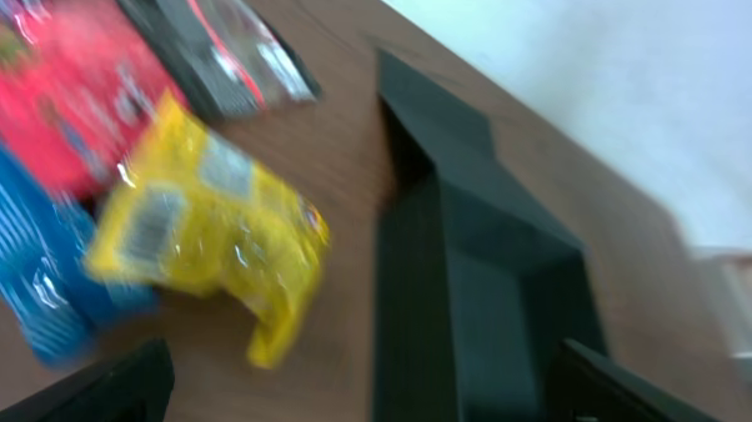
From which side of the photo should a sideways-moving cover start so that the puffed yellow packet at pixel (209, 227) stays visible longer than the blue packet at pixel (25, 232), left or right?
left
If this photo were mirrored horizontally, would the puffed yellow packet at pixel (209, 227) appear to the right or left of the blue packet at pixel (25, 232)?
left
